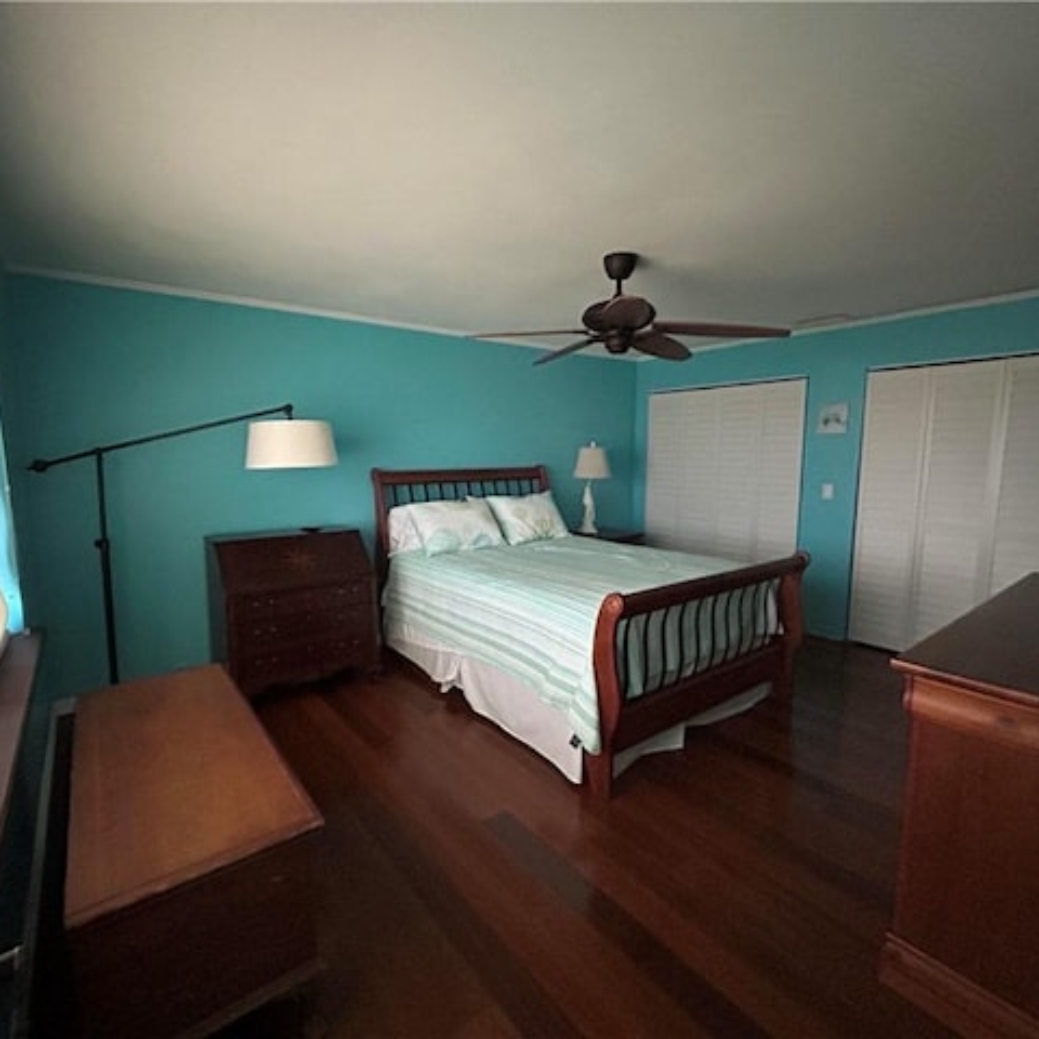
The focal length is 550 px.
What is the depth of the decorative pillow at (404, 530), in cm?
360.0
